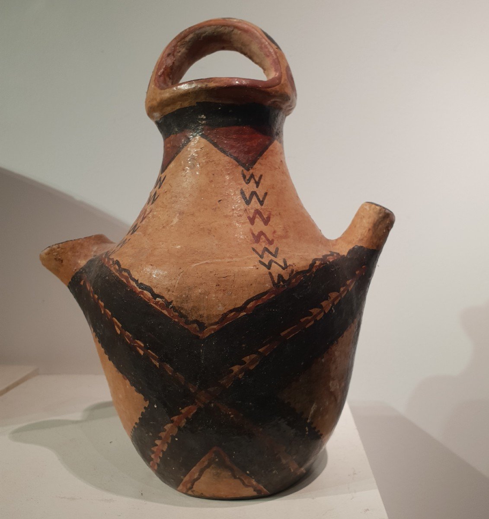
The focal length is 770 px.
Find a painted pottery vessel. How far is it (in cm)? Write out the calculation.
Position in the image: (226, 283)
Opposite edges: (219, 22), (230, 498)
Apparent size = √((230 − 219)² + (498 − 22)²) = 476 px
Actual size ≈ 30.4 cm
Distance from the camera = focal length × actual size ÷ apparent size = 770 × 30.4 ÷ 476 = 49.2 cm
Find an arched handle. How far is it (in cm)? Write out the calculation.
Position in the image: (219, 86)
Opposite edges: (152, 75), (287, 64)
Apparent size = √((287 − 152)² + (75 − 64)²) = 135 px
Actual size ≈ 9.3 cm
Distance from the camera = focal length × actual size ÷ apparent size = 770 × 9.3 ÷ 135 = 53.0 cm
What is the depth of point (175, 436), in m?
0.488
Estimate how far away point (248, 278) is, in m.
0.466
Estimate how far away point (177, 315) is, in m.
0.467
